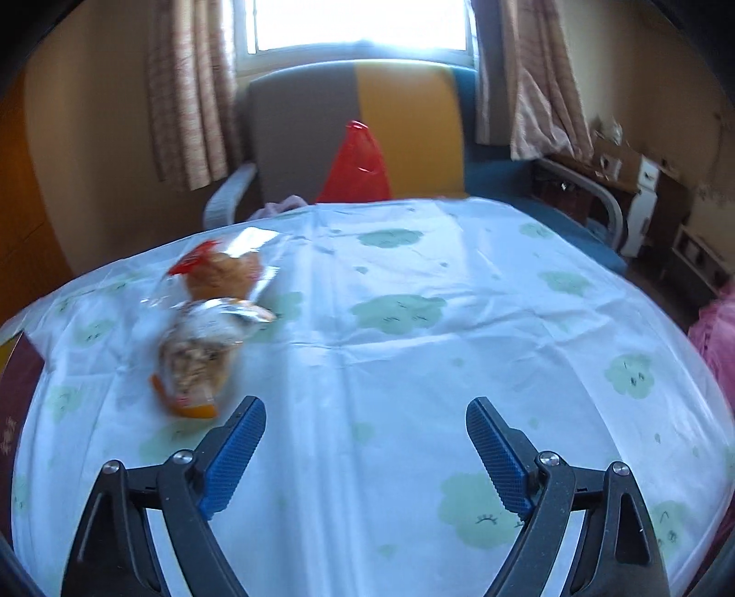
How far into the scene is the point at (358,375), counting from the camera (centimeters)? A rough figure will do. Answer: roughly 17 centimeters
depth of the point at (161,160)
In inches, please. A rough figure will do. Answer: roughly 29 inches
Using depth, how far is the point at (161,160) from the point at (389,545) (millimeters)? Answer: roughly 1242 millimeters
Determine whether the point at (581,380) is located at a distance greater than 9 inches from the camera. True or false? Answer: false
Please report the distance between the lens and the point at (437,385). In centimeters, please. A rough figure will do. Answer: roughly 16 centimeters
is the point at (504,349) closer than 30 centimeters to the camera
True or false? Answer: true
